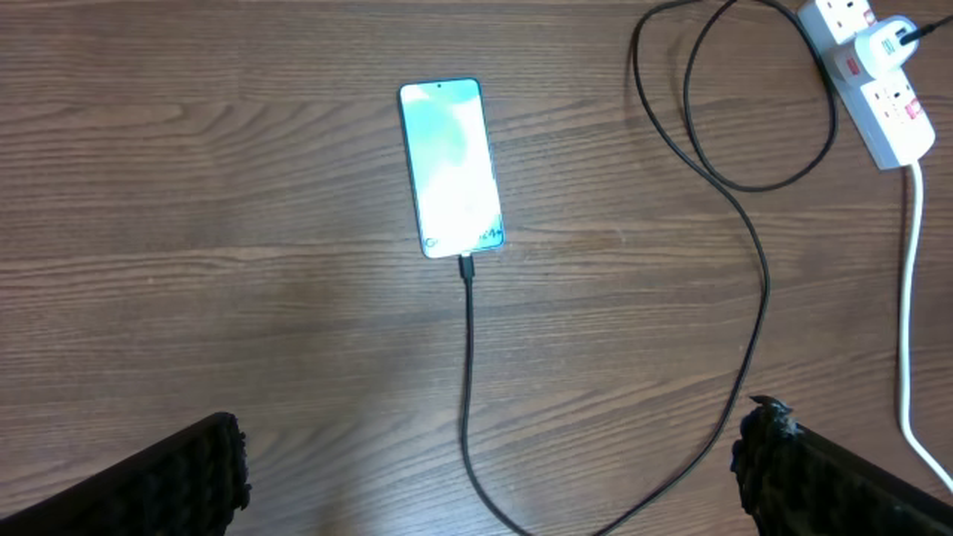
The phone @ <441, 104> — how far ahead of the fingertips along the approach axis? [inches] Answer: 15.3 inches.
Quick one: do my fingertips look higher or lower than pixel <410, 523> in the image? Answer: Higher.
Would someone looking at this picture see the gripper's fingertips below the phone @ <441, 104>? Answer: Yes.
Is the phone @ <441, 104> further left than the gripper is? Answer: Yes.
